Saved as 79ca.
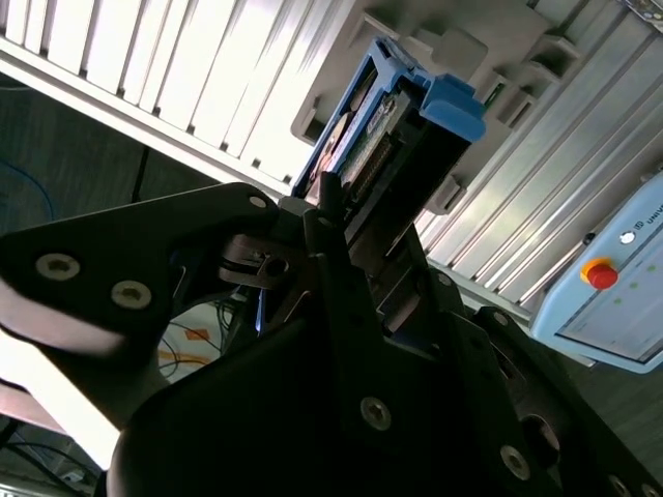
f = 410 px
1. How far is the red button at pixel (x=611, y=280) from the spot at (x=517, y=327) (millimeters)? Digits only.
439
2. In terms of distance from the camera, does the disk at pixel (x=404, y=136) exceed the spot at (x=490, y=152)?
no
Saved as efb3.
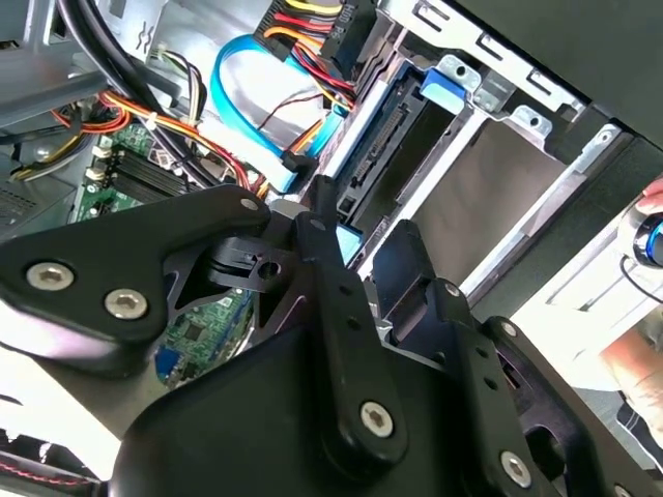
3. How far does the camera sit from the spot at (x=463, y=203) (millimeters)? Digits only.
274
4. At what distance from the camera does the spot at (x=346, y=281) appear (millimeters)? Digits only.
94
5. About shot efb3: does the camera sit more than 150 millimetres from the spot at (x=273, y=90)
yes
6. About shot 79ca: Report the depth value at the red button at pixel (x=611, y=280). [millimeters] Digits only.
467
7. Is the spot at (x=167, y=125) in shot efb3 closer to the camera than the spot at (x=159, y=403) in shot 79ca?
no
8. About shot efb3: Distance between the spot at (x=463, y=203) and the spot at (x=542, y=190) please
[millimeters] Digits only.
100
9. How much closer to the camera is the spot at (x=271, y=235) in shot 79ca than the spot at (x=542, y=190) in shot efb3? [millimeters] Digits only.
63
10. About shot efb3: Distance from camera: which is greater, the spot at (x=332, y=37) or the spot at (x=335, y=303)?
spot at (x=332, y=37)
